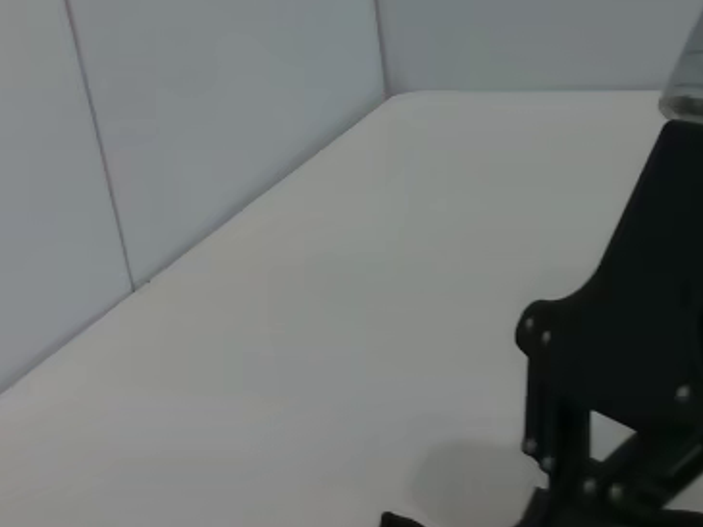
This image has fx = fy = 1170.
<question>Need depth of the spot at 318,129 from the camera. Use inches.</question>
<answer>approximately 35.0 inches</answer>
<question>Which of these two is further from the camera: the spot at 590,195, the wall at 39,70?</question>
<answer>the spot at 590,195</answer>
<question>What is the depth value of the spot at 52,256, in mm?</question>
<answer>approximately 629 millimetres</answer>
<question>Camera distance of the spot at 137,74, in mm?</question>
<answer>approximately 679 millimetres</answer>
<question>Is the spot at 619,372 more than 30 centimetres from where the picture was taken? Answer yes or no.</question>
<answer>yes</answer>
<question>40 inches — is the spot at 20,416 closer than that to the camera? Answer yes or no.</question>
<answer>yes</answer>
